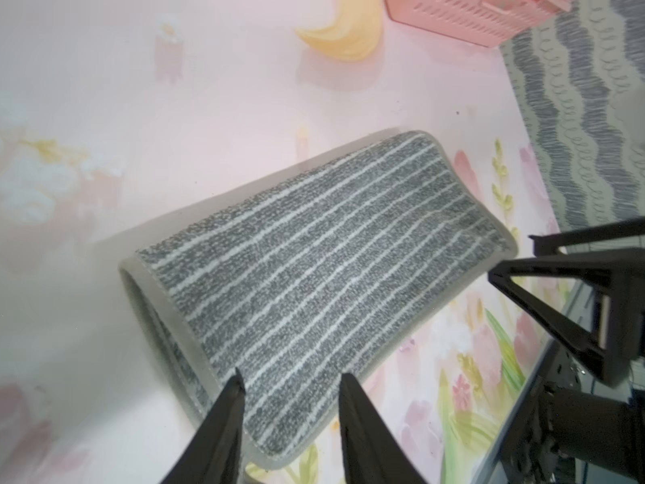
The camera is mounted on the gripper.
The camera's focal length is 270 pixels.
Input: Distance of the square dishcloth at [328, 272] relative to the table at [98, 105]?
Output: 156 mm
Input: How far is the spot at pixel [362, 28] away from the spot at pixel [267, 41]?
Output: 114 mm
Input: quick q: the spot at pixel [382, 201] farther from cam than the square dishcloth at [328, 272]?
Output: Yep
